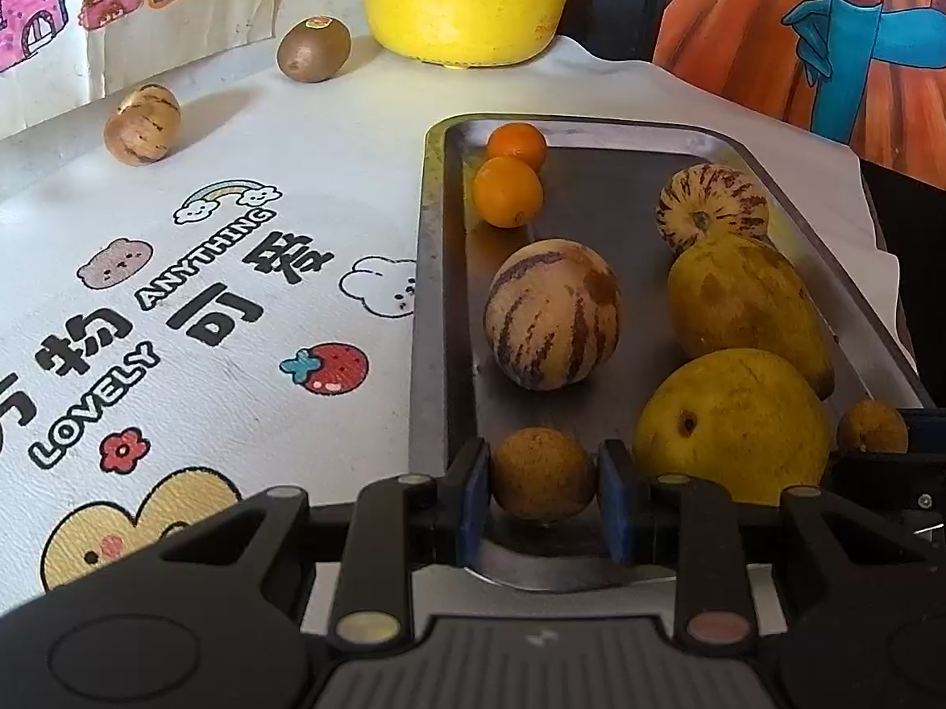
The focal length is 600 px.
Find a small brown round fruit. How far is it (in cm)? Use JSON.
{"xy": [542, 473], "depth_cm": 13.9}
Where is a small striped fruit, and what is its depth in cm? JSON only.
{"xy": [143, 125], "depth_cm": 26.5}
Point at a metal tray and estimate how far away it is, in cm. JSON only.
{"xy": [450, 267], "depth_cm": 24.4}
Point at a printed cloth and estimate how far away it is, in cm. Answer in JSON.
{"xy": [135, 300], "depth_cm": 20.6}
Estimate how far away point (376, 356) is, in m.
0.208
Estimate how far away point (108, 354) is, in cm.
18.1
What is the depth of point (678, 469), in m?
0.143
